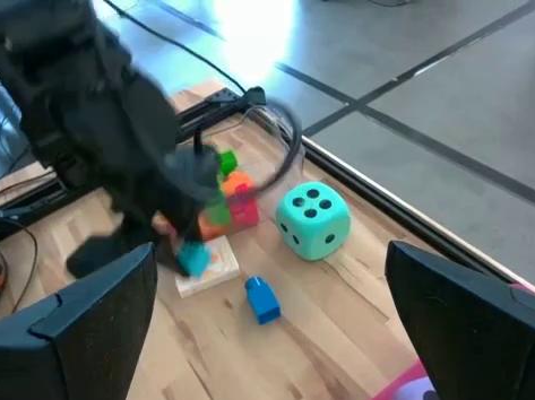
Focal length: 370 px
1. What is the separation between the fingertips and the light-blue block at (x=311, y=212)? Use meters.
The distance from the fingertips to the light-blue block at (x=311, y=212) is 0.400 m.
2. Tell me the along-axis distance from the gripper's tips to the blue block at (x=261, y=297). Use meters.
The forward distance from the fingertips along the tool axis to the blue block at (x=261, y=297) is 0.305 m.
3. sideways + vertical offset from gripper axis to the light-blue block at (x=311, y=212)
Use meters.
Aligning the claw with the light-blue block at (x=311, y=212) in the gripper's frame takes 0.078 m right and 0.137 m down.
